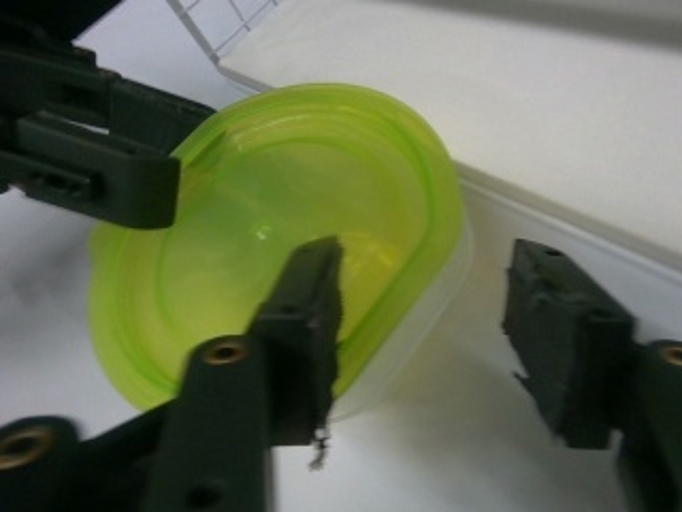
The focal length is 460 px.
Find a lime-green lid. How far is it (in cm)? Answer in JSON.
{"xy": [314, 163], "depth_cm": 13.1}
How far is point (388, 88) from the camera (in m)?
0.208
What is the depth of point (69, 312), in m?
0.224
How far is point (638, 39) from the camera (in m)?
0.175
